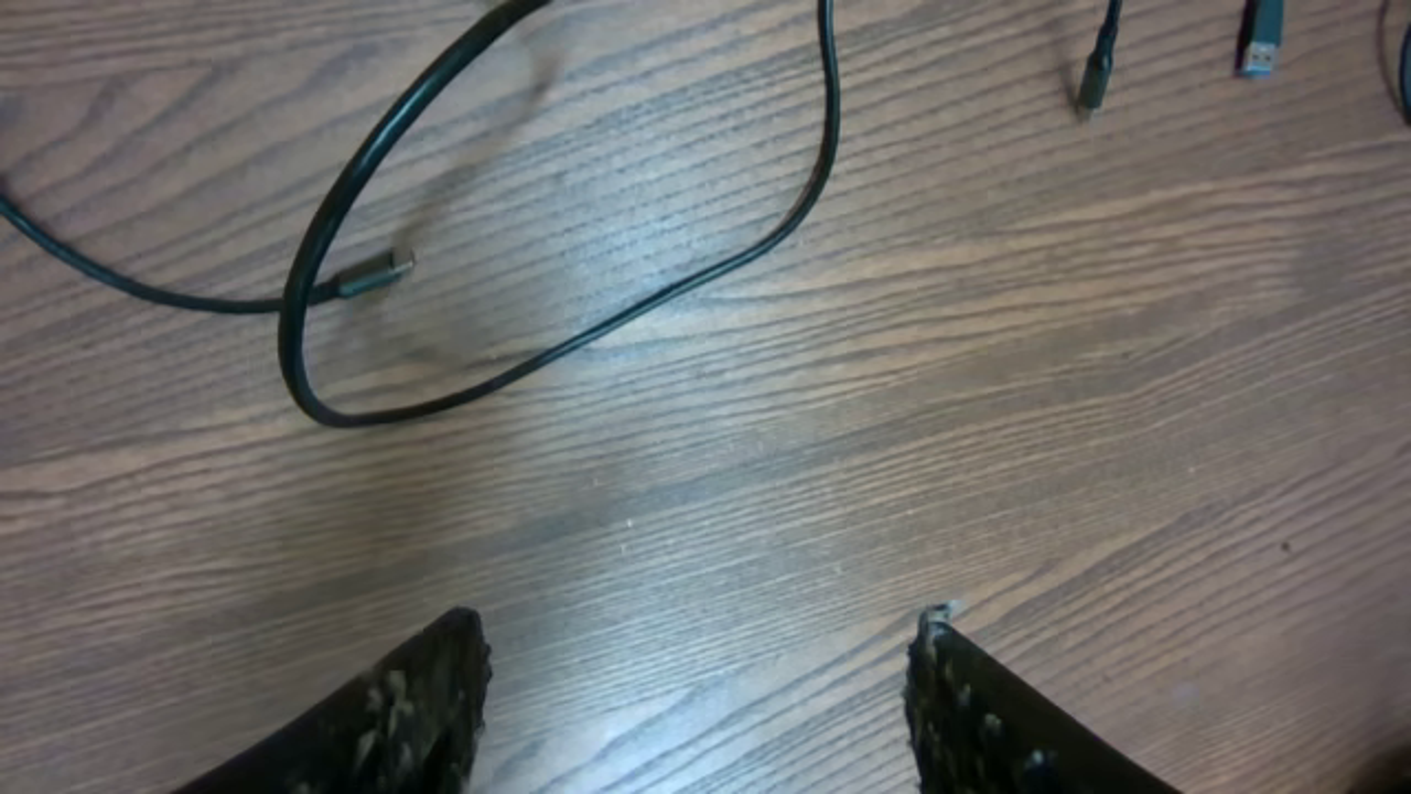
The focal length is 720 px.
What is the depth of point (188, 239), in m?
0.25
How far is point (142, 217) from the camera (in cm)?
25.1
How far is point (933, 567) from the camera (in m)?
0.33
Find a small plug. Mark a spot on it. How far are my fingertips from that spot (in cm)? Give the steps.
Where the fingertips would meet: at (700, 652), depth: about 9.5 cm
Small plug: at (380, 272), depth: about 26.4 cm
Forward = object depth - fingertip depth = 26.4 - 9.5 = 16.9 cm
Right of the fingertips: about -12.0 cm
Down from the fingertips: about -8.0 cm
Total distance = sqrt(forward^2 + right^2 + down^2) = sqrt(16.9^2 + (-12.0)^2 + (-8.0)^2) = 22.2 cm
